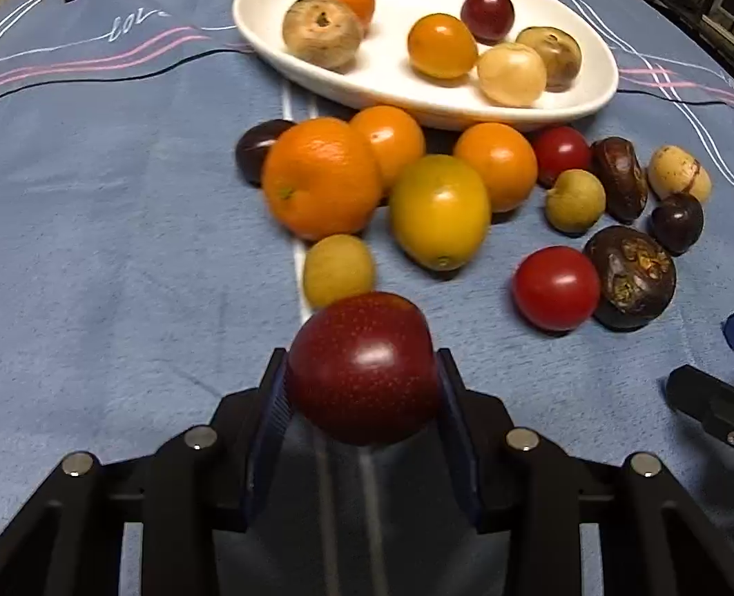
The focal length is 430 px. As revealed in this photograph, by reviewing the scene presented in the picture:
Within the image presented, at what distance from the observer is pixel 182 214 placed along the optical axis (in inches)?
6.35

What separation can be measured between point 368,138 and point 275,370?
98mm

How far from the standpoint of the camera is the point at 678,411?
5.29 inches

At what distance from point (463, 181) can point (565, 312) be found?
2.27 inches

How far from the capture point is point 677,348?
0.489 feet

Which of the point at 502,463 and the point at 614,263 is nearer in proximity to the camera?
the point at 502,463

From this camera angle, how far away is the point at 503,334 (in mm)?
149

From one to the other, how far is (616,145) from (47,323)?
261mm

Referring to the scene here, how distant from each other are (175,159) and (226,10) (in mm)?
181

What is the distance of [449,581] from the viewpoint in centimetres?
10.5

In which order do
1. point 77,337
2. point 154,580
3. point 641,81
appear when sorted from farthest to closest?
1. point 641,81
2. point 77,337
3. point 154,580

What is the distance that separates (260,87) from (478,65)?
118mm

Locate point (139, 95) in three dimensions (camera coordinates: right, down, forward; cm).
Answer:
(-13.2, -11.3, 19.8)

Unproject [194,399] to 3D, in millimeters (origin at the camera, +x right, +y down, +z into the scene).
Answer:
(-55, 34, 127)

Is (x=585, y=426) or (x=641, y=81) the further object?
(x=641, y=81)

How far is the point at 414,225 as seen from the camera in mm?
141

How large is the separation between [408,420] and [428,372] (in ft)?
0.042

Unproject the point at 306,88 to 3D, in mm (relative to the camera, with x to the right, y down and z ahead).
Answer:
(-29, -100, 185)

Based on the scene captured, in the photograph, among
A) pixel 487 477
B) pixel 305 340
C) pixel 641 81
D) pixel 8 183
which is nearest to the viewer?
pixel 487 477

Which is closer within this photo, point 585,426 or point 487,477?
point 487,477

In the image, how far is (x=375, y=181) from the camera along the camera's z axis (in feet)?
0.468

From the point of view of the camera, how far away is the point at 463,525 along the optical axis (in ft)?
0.376

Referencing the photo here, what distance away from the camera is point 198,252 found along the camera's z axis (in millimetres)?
154
